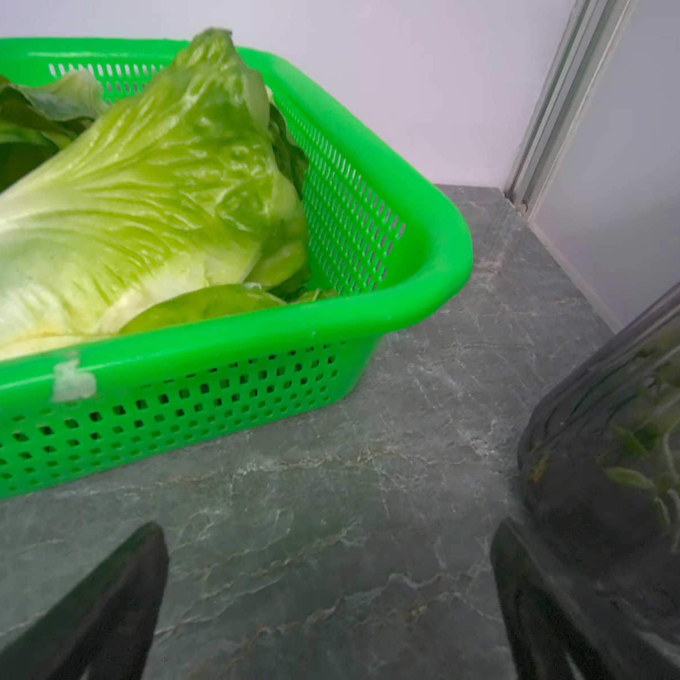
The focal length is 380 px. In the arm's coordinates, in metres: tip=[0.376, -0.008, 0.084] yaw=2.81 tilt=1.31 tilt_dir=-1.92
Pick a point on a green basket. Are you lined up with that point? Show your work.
Green basket: pixel (394, 225)
Where the gripper would land, going straight down: (317, 628)
Error right in the image ≈ 0.032 m
Error up in the image ≈ 0.140 m
Image right, in the arm's axes = (cos(yaw), sin(yaw)) = (cos(2.81), sin(2.81)) = (-0.946, 0.326)
Image up, in the arm's axes = (-sin(yaw), cos(yaw)) = (-0.326, -0.946)
Move = error right × image right + error up × image up = 0.032 × (-0.946, 0.326) + 0.140 × (-0.326, -0.946) = (-0.076, -0.122) m
Target = tip + move = (0.376, -0.008) + (-0.076, -0.122) = (0.300, -0.130) m
Distance to move = √((-0.076)² + (-0.122)²) = 0.144 m
Lined up (within 0.02 m)? 0.144 ≥ 0.02, so no
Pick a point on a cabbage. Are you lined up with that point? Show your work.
Cabbage: pixel (160, 211)
Where the gripper would land, going straight down: (317, 628)
Error right in the image ≈ -0.067 m
Error up in the image ≈ 0.101 m
Image right, in the arm's axes = (cos(yaw), sin(yaw)) = (cos(2.81), sin(2.81)) = (-0.946, 0.326)
Image up, in the arm's axes = (-sin(yaw), cos(yaw)) = (-0.326, -0.946)
Move = error right × image right + error up × image up = -0.067 × (-0.946, 0.326) + 0.101 × (-0.326, -0.946) = (0.030, -0.117) m
Target = tip + move = (0.376, -0.008) + (0.030, -0.117) = (0.406, -0.125) m
Distance to move = √(0.030² + (-0.117)²) = 0.121 m
Lined up (within 0.02 m)? 0.121 ≥ 0.02, so no
